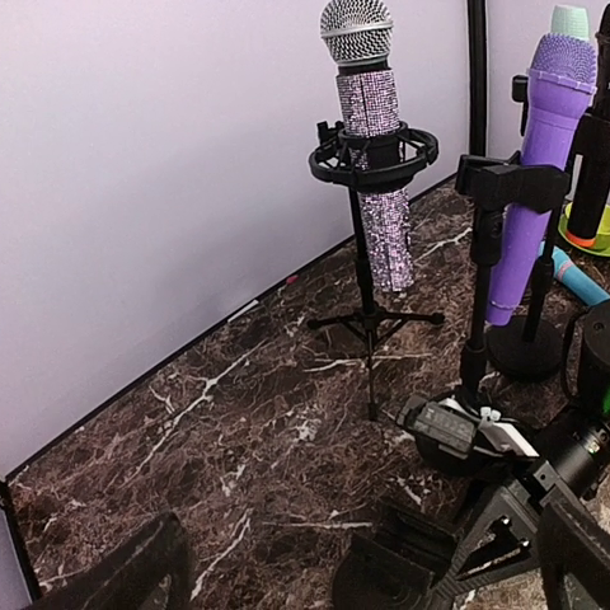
how far in front of the tool tip is the purple microphone seen at (563, 66), along the approach
A) 9.7 centimeters
B) 44.5 centimeters
C) 95.3 centimeters
D) 20.8 centimeters
Answer: D
Relative to the gripper, how far over to the left or right is the purple microphone seen at (563, 66)?
A) 12.8 centimeters to the left
B) 12.8 centimeters to the right
Answer: B
Figure out the distance from the fingertips to the tripod stand seen at (362, 323).
A) 244.4 centimeters
B) 44.6 centimeters
C) 138.6 centimeters
D) 78.6 centimeters
Answer: B
How much should the hand move up or down, in its own frame, to line up with the purple microphone seen at (563, 66)?
A) 13.4 centimeters up
B) 13.4 centimeters down
Answer: A
